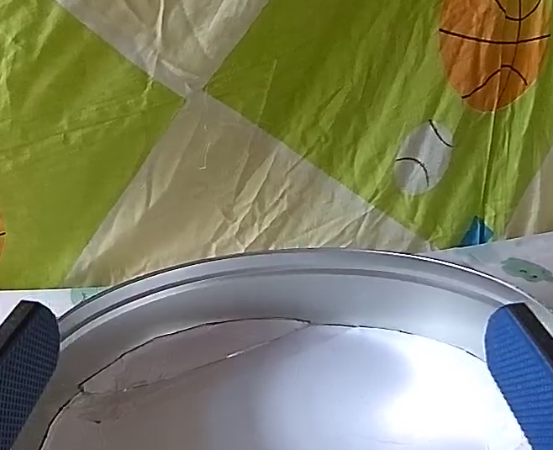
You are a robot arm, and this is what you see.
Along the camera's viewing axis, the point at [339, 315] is 37.1 centimeters out.
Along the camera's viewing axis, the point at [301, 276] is 36.4 centimeters out.
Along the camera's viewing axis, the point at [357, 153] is 46.9 centimeters out.
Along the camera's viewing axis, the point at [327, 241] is 48.9 centimeters out.
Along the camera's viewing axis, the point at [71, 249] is 44.6 centimeters out.
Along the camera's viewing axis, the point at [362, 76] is 44.9 centimeters out.
